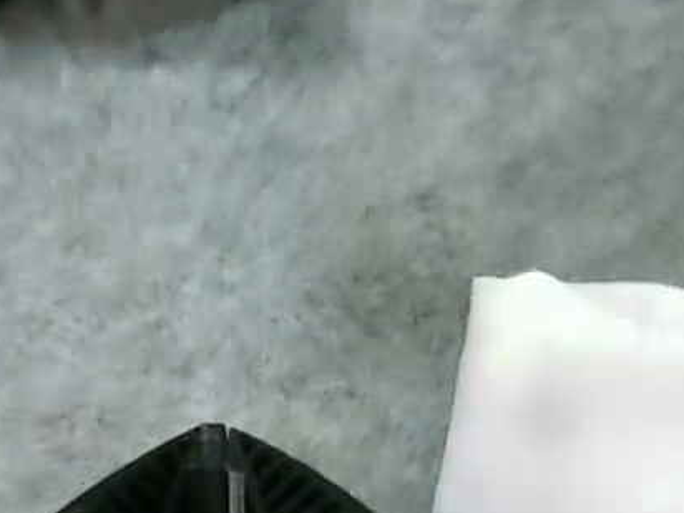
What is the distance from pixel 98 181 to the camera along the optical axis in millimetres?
139

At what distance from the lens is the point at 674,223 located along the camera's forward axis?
0.153 m

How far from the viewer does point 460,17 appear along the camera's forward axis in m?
0.139

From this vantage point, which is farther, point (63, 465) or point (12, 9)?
point (63, 465)

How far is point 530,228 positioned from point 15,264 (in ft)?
0.326

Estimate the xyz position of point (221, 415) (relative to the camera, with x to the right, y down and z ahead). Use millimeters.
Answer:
(-25, 33, 153)

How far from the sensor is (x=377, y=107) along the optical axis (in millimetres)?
141

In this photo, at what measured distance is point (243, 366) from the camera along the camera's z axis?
0.151 m

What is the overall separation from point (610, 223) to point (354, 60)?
5.8cm

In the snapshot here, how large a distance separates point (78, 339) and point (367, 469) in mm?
66

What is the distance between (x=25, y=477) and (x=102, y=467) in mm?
16

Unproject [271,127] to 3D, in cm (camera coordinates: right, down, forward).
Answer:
(-1.3, -2.4, 14.0)

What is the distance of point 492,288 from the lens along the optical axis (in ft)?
0.497

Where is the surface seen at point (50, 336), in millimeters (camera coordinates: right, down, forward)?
(-58, 16, 145)

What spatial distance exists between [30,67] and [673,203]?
4.79 inches

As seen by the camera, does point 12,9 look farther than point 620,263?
No

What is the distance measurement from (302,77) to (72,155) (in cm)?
4.5

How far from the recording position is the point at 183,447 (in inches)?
4.52

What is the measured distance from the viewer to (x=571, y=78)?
144mm

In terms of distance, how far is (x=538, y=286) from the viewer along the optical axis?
15.2 centimetres
